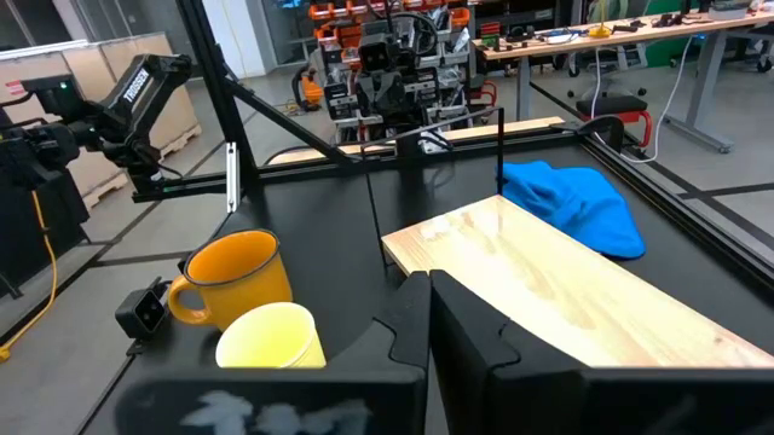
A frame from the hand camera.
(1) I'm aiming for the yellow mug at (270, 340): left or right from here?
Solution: The answer is left.
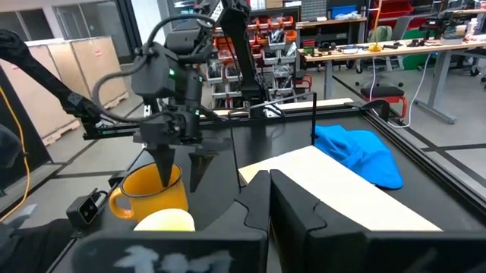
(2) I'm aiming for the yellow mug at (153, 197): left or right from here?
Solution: The answer is left.
